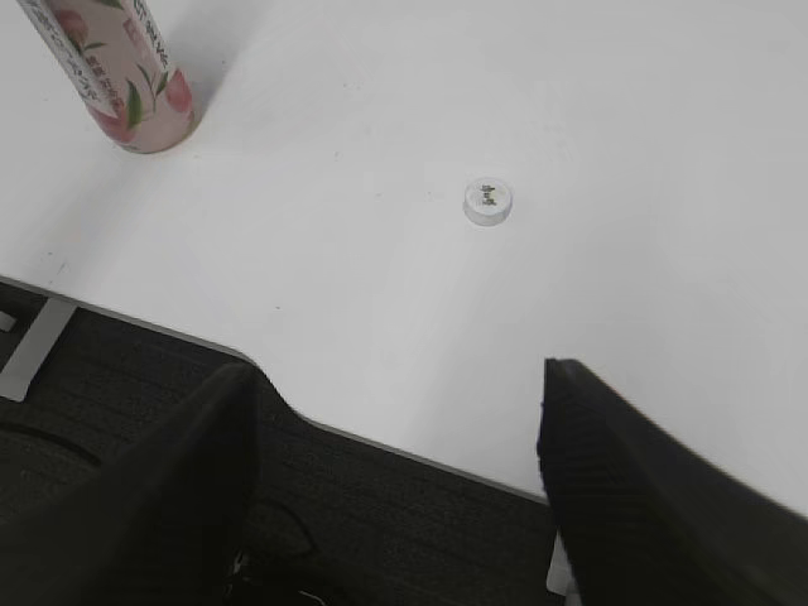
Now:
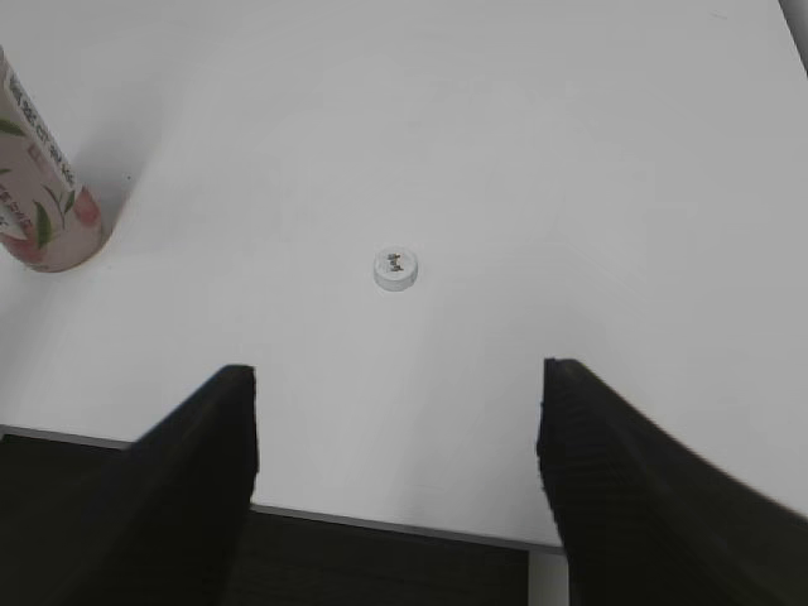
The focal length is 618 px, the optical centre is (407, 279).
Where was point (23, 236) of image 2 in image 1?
[114, 114]
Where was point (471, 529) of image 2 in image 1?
[526, 488]
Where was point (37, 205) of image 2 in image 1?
[129, 83]
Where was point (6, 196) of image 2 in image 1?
[100, 71]
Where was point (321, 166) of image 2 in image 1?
[423, 73]
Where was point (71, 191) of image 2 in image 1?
[164, 72]
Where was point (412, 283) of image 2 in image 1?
[503, 220]
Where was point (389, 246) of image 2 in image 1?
[484, 177]
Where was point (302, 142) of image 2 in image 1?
[406, 43]
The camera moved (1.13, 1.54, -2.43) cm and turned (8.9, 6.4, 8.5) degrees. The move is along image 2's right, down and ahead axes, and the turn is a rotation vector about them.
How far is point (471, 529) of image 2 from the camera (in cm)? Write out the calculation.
Same point in image 1: (526, 488)
Lens distortion: small
Without the rotation = (526, 488) rotated by (-8.9, -6.4, -8.5) degrees = (499, 580)
Parallax in y = 580 - 529 = 51 px
Pixels from centre = 580 - 279 = 301 px
Depth = (focal length * move down - pixels from centre * move ahead) / parallax = (618 * 1.54 - 301 * (-2.43)) / 51 = (951.72 - (-731.43)) / 51 = 1683.15 / 51 = 33.0 cm
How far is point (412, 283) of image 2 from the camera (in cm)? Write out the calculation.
Same point in image 1: (503, 220)
Lens distortion: small
Without the rotation = (503, 220) rotated by (-8.9, -6.4, -8.5) degrees = (431, 308)
Parallax in y = 308 - 283 = 25 px
Pixels from centre = 308 - 279 = 29 px
Depth = (focal length * move down - pixels from centre * move ahead) / parallax = (618 * 1.54 - 29 * (-2.43)) / 25 = (951.72 - (-70.47)) / 25 = 1022.19 / 25 = 40.9 cm
